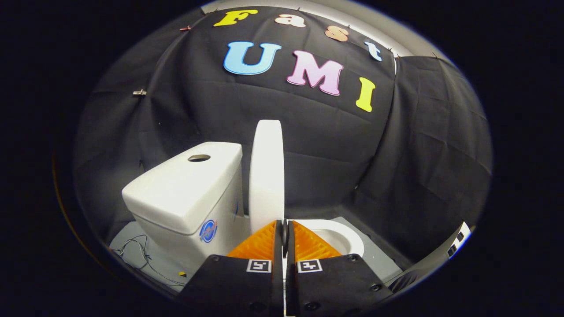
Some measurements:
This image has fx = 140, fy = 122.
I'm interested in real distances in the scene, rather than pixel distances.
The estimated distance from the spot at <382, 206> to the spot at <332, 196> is 508mm.
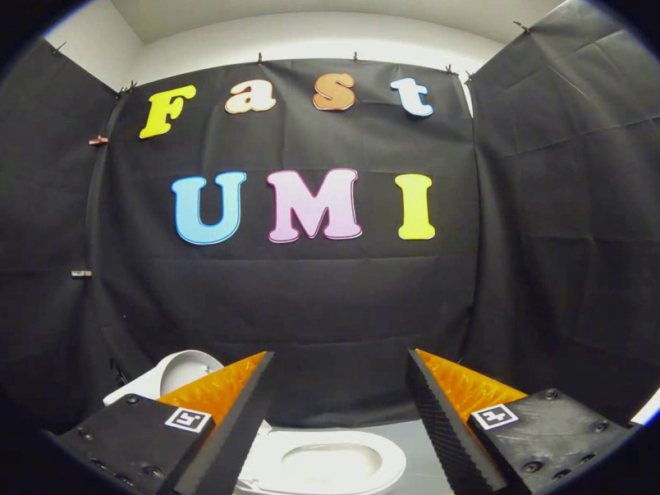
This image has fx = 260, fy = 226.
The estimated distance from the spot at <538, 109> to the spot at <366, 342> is 1267mm.
